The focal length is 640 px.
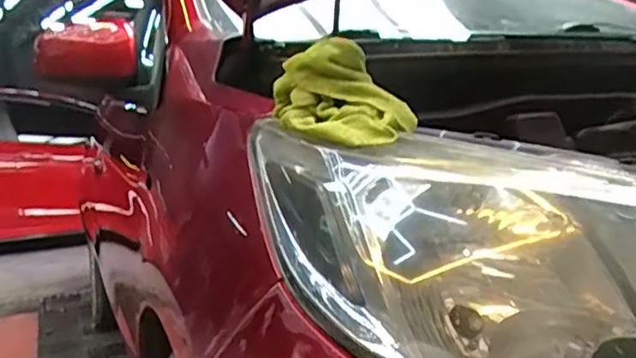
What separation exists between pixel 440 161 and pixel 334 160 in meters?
0.081

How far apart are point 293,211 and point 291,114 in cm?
8.3

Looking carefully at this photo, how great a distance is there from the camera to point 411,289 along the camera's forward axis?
1.758 feet

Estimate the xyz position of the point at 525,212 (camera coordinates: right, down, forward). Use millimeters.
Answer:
(188, 31, 575)

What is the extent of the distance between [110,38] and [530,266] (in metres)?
1.132

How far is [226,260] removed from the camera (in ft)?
4.654

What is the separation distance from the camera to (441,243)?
0.578 meters

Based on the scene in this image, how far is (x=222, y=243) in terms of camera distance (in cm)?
138.3

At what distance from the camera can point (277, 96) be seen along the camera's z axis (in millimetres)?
577

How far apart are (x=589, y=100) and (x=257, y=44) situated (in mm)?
535

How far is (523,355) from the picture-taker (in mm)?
568

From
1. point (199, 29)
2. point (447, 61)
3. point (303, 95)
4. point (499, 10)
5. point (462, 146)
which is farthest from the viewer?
point (499, 10)

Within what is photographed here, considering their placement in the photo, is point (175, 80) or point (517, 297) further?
point (175, 80)

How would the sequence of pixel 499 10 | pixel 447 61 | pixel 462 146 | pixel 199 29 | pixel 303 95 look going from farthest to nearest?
1. pixel 499 10
2. pixel 199 29
3. pixel 447 61
4. pixel 303 95
5. pixel 462 146

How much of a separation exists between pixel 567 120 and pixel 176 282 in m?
0.920

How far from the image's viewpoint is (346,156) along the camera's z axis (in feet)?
1.634

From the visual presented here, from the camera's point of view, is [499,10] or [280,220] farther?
[499,10]

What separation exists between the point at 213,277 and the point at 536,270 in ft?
3.238

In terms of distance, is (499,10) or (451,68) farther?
(499,10)

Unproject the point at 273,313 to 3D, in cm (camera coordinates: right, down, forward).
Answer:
(-3.5, 10.7, 50.9)

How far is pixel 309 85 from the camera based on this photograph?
551 millimetres

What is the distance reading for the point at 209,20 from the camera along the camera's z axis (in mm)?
1240

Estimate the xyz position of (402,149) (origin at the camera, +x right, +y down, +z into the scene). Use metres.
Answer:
(0.066, -0.023, 0.497)
